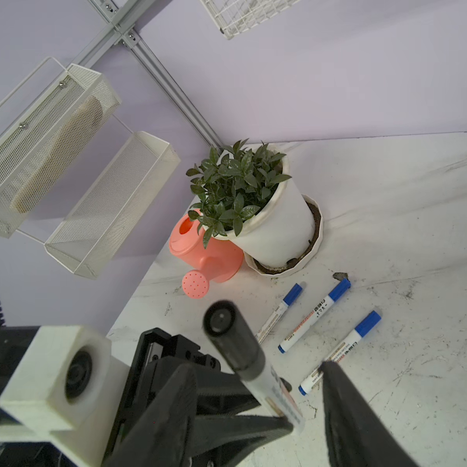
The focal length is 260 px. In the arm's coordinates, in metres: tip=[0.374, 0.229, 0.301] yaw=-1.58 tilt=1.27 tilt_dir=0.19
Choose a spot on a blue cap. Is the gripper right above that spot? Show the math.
Blue cap: pixel (372, 320)
Going straight down, the gripper lands at: (400, 450)
Offset right in the image ≈ 0.012 m (measured parallel to the ground, though from here the point appears left of the landing spot)
Offset up in the image ≈ 0.120 m
Image right, in the arm's axes = (cos(yaw), sin(yaw)) = (cos(-1.58), sin(-1.58)) = (-0.009, -1.000)
Image up, in the arm's axes = (-sin(yaw), cos(yaw)) = (1.000, -0.009)
Move = offset right * image right + offset up * image up = 0.012 * (-0.009, -1.000) + 0.120 * (1.000, -0.009) = (0.120, -0.013) m
Target = tip + move = (0.374, 0.229) + (0.120, -0.013) = (0.494, 0.216) m
Length of the move = sqrt(0.120^2 + (-0.013)^2) = 0.121 m
Lined up (within 0.02 m)? 0.121 >= 0.02, so no
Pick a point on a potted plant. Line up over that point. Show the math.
Potted plant: pixel (252, 206)
Going straight down, the gripper lands at: (400, 450)
Offset right in the image ≈ -0.067 m
Offset up in the image ≈ 0.210 m
Image right, in the arm's axes = (cos(yaw), sin(yaw)) = (cos(-1.58), sin(-1.58)) = (-0.009, -1.000)
Image up, in the arm's axes = (-sin(yaw), cos(yaw)) = (1.000, -0.009)
Move = offset right * image right + offset up * image up = -0.067 * (-0.009, -1.000) + 0.210 * (1.000, -0.009) = (0.211, 0.065) m
Target = tip + move = (0.374, 0.229) + (0.211, 0.065) = (0.585, 0.294) m
Length of the move = sqrt(0.211^2 + 0.065^2) = 0.221 m
Lined up before the move (within 0.02 m)? 0.221 >= 0.02, so no
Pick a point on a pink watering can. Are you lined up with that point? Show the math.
Pink watering can: pixel (216, 263)
Going straight down, the gripper lands at: (400, 450)
Offset right in the image ≈ -0.211 m
Offset up in the image ≈ 0.249 m
Image right, in the arm's axes = (cos(yaw), sin(yaw)) = (cos(-1.58), sin(-1.58)) = (-0.009, -1.000)
Image up, in the arm's axes = (-sin(yaw), cos(yaw)) = (1.000, -0.009)
Move = offset right * image right + offset up * image up = -0.211 * (-0.009, -1.000) + 0.249 * (1.000, -0.009) = (0.251, 0.209) m
Target = tip + move = (0.374, 0.229) + (0.251, 0.209) = (0.625, 0.438) m
Length of the move = sqrt(0.251^2 + 0.209^2) = 0.327 m
Lined up (within 0.02 m)? 0.327 >= 0.02, so no
